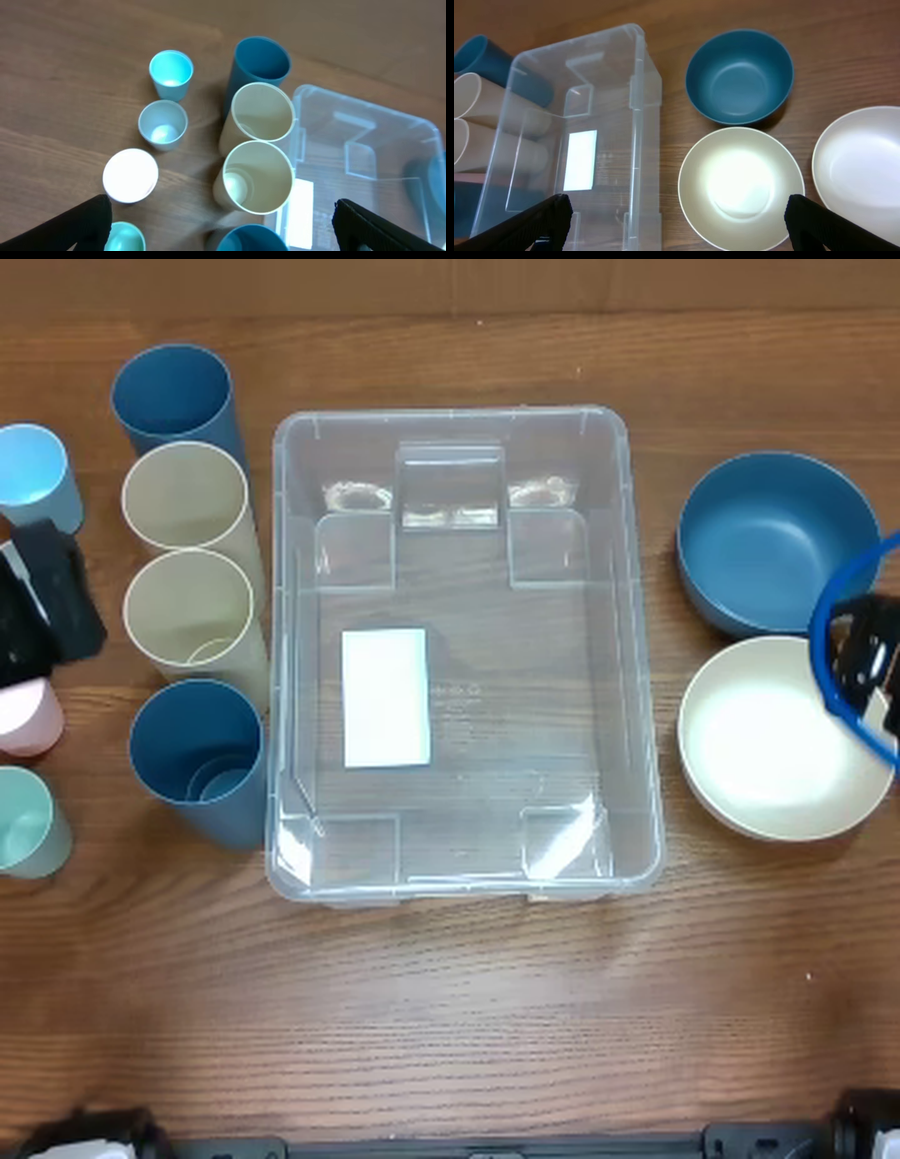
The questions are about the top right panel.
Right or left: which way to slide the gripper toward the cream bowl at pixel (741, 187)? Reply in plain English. The side of the gripper that the cream bowl at pixel (741, 187) is on is the right.
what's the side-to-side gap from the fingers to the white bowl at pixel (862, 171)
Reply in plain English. Lining my fingers up with the white bowl at pixel (862, 171) takes a sideways move of 27 cm right.
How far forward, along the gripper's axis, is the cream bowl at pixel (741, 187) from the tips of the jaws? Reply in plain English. Along the tool axis, the cream bowl at pixel (741, 187) sits beyond the tool tip by 22 cm.
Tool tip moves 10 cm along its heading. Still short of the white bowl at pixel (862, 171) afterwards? yes
